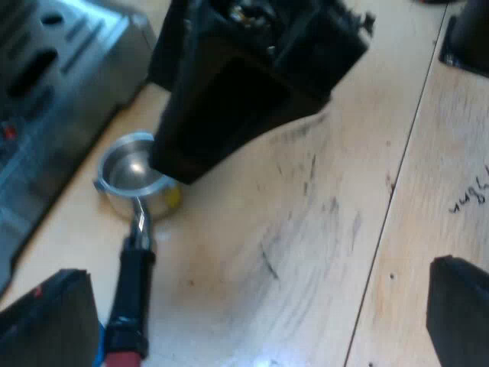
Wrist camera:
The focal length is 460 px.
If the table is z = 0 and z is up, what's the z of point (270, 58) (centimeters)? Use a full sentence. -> Relative to the table, the height of point (270, 58) is 23.2 centimeters.
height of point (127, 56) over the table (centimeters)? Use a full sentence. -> Measured up from the table, point (127, 56) is at 4.7 centimeters.
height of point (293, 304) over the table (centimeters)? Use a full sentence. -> Point (293, 304) is 0.0 centimeters above the table.
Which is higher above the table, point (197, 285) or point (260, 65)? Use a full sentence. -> Of point (197, 285) and point (260, 65), point (260, 65) is higher.
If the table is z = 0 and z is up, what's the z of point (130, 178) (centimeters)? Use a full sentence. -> Measured up from the table, point (130, 178) is at 1.5 centimeters.
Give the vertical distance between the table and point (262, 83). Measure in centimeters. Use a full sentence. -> Measured up from the table, point (262, 83) is at 21.8 centimeters.
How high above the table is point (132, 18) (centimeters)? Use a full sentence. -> Relative to the table, the height of point (132, 18) is 5.7 centimeters.
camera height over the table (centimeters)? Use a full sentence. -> The camera is 33.1 centimeters above the table.
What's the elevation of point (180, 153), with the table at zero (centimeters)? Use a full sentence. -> Relative to the table, the height of point (180, 153) is 17.8 centimeters.
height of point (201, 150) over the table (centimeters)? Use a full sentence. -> Measured up from the table, point (201, 150) is at 18.2 centimeters.
